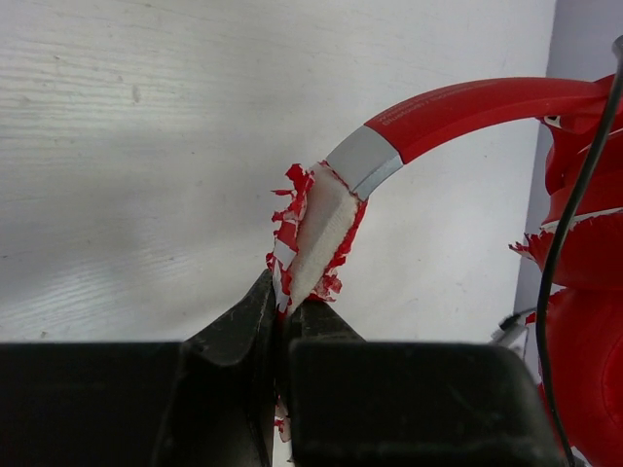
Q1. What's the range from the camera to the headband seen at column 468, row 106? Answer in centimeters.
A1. Approximately 9.6 cm

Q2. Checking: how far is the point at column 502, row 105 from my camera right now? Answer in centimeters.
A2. Approximately 9.6 cm

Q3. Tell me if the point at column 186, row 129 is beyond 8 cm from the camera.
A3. Yes

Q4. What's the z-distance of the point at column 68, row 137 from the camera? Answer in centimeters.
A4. Approximately 16.4 cm

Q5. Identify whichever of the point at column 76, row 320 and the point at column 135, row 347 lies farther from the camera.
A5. The point at column 76, row 320

